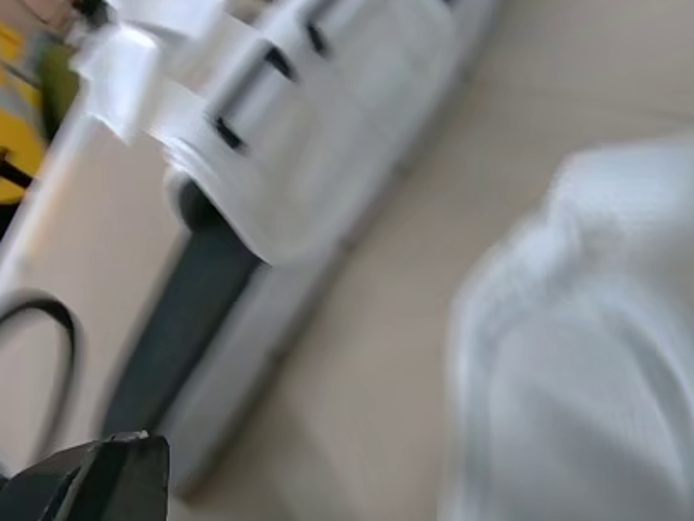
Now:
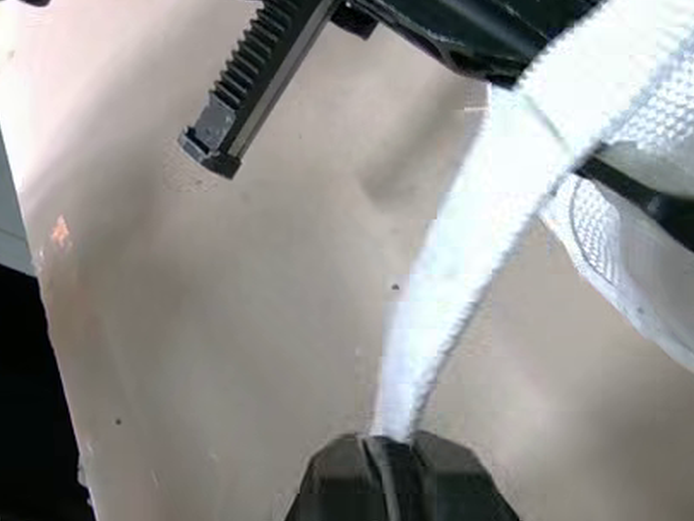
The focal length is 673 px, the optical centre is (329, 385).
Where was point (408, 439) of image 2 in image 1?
on the gripper
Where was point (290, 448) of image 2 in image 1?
out of view
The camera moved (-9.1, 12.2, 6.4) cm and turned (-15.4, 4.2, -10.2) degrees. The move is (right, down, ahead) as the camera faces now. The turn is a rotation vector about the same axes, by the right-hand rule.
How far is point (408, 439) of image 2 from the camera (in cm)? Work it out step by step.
Match in image 1: it moves with the camera, so can't triangulate
Depth by eye ≈ 9.1 cm
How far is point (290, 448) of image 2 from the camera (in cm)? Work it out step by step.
Match in image 1: out of view, so can't triangulate
Depth by eye ≈ 15.8 cm
